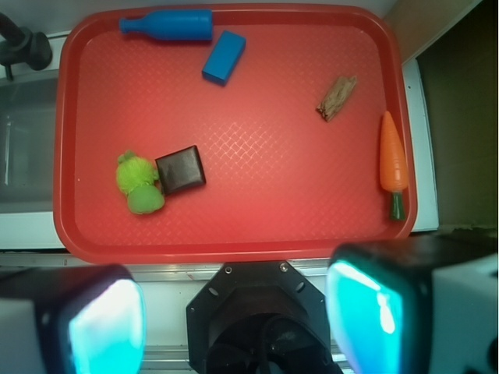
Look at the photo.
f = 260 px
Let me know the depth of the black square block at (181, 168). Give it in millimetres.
294

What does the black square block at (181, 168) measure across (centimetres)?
5

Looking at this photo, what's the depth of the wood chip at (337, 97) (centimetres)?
31

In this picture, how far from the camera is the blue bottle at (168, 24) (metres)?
0.30

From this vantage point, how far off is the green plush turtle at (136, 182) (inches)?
11

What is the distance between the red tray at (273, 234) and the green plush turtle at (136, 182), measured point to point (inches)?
7

